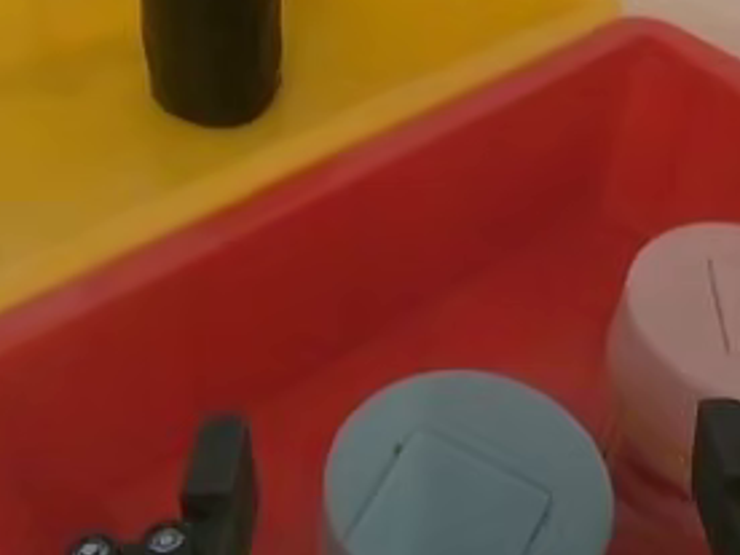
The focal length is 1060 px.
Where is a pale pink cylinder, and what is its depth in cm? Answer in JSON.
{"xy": [738, 323], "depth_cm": 21.7}
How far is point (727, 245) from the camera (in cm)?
23.4
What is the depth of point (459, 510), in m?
0.179
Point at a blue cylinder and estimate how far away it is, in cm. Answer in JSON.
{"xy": [465, 502], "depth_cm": 18.0}
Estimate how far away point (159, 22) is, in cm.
35.0
